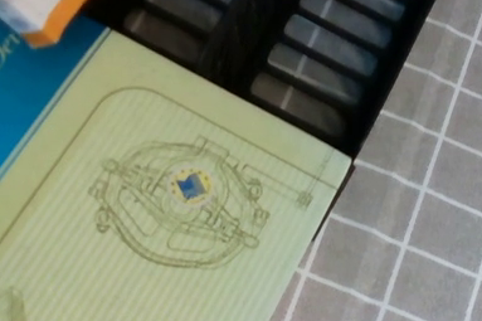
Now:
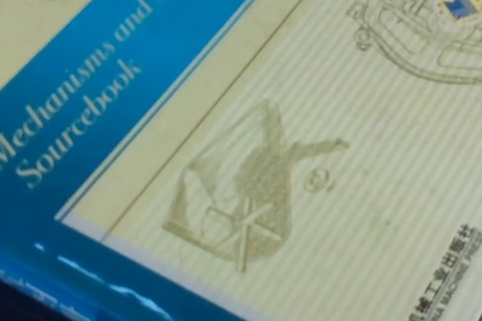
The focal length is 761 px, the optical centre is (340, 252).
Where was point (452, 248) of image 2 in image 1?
out of view
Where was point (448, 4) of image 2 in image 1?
[180, 183]
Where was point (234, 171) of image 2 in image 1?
out of view
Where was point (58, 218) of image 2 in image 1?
out of view
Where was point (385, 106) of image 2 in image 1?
[118, 291]
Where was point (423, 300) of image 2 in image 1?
out of view
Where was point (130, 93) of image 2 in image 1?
out of view
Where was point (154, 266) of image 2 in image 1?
out of view
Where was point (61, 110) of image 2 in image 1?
out of view
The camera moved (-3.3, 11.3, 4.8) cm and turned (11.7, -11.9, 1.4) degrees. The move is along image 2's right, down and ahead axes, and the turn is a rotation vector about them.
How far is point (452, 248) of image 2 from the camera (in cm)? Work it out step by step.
Match in image 1: out of view, so can't triangulate
Depth by eye ≈ 19.9 cm
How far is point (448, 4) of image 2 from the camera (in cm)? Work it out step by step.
Match in image 1: (180, 183)
Lens distortion: small
Without the rotation = (180, 183) rotated by (-11.7, 11.9, -1.4) degrees = (341, 341)
Shift in y = 341 − 4 = 337 px
Pixels from centre = 341 − 252 = 89 px
Depth = (focal length × move down − pixels from centre × move ahead) ÷ shift = (761 × 11.3 − 89 × 4.8) ÷ 337 = (8599.3 − 427.2) ÷ 337 = 8172.1 ÷ 337 = 24.2 cm
